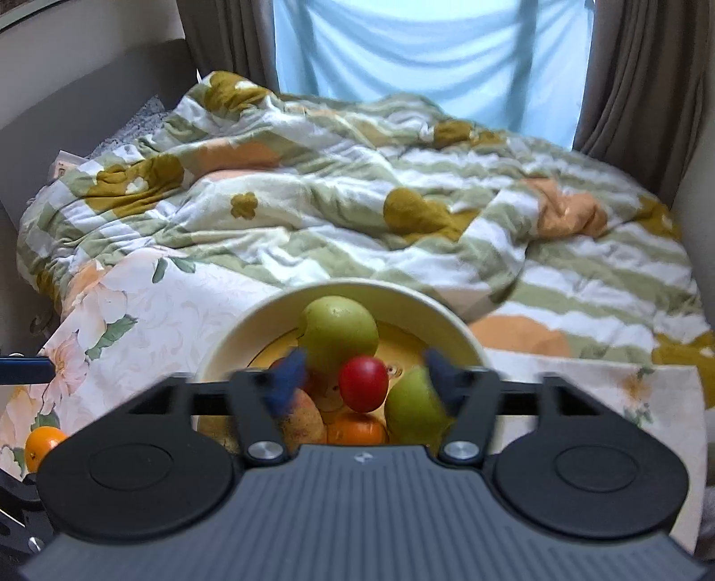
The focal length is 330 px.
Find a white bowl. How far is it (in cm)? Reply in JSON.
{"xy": [415, 313], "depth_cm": 24.1}
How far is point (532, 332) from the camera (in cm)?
41.6
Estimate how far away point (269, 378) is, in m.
0.097
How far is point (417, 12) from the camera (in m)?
0.971
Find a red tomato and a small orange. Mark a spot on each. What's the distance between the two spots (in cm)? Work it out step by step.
Red tomato: pixel (363, 382), depth ≈ 16.2 cm
Small orange: pixel (353, 428), depth ≈ 16.6 cm
Gap in the image plane ≈ 2.9 cm
Depth gap = 16.6 - 16.2 = 0.4 cm
Distance = sqrt(gap in the image plane^2 + depth gap^2) = sqrt(2.9^2 + 0.4^2) = 2.9 cm
